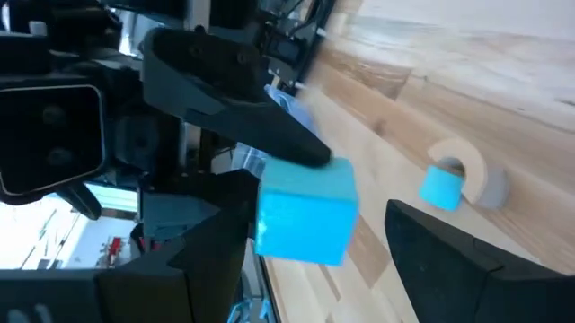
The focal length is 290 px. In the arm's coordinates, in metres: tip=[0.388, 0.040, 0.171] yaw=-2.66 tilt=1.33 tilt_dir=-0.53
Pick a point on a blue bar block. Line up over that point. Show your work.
Blue bar block: at (308, 196)
Where the gripper would land: right of the image
Error right in the image: about 0.015 m (as if seen from straight overhead; perspective puts the point's pixel left of the landing spot)
Error up in the image: about -0.003 m
Image right, in the arm's axes = (cos(yaw), sin(yaw)) = (cos(-2.66), sin(-2.66)) = (-0.886, -0.463)
Image up, in the arm's axes = (-sin(yaw), cos(yaw)) = (0.463, -0.886)
Move = error right * image right + error up * image up = 0.015 * (-0.886, -0.463) + (-0.003) * (0.463, -0.886) = (-0.015, -0.004) m
Target = tip + move = (0.388, 0.040) + (-0.015, -0.004) = (0.373, 0.036) m
Length of the move = sqrt((-0.015)^2 + (-0.004)^2) = 0.016 m
Lined up to begin with (within 0.02 m)? 0.016 < 0.02, so yes
